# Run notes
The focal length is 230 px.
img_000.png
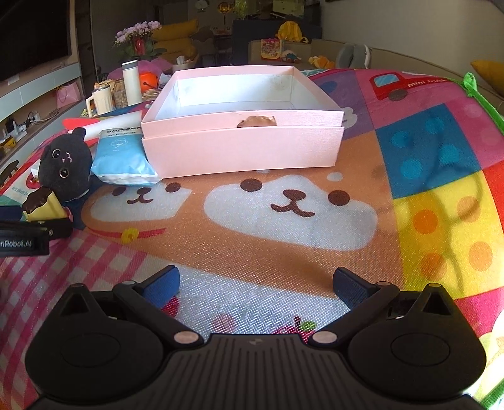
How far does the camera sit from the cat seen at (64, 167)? 16.4 cm.
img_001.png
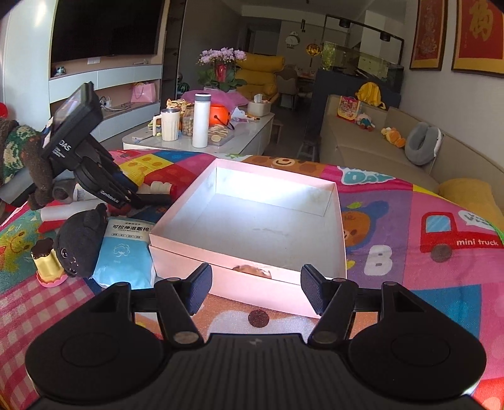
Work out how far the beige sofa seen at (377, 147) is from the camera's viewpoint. 128.3 cm.
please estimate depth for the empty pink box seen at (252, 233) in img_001 33.1 cm.
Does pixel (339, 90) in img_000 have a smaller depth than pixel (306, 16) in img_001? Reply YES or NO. YES.
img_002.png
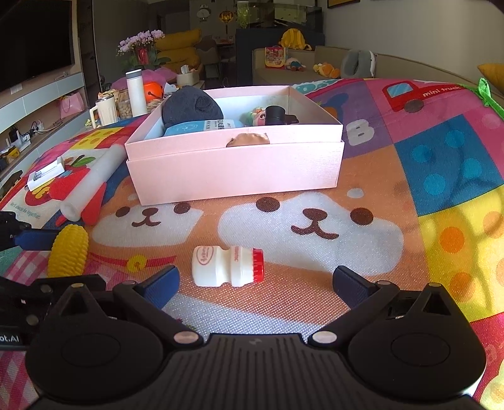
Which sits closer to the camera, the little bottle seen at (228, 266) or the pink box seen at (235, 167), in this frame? The little bottle.
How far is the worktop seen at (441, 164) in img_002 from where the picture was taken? 17.0 cm.
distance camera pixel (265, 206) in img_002 21.2 cm.
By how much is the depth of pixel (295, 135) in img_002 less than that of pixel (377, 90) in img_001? 178.2 cm.
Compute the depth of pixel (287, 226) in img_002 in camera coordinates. 19.1 cm.
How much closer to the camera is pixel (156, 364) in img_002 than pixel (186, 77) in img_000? 27.3 cm.
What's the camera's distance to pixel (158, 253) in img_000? 16.2 cm.
